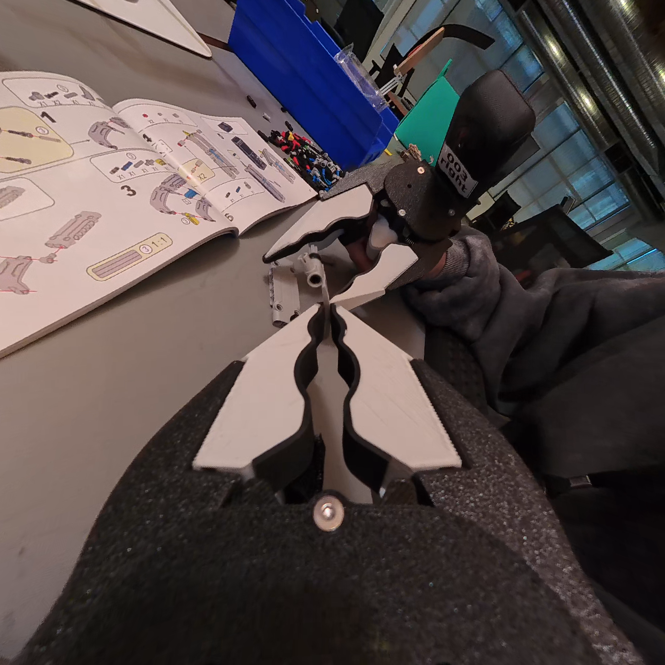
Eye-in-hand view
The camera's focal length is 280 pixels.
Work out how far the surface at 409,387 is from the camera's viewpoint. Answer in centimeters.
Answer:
8.5 centimeters.
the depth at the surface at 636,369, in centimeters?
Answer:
26.3 centimeters.
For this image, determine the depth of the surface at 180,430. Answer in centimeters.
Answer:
7.1 centimeters.
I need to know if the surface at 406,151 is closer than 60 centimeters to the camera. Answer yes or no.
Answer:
No.
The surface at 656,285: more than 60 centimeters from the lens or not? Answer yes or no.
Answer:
No.
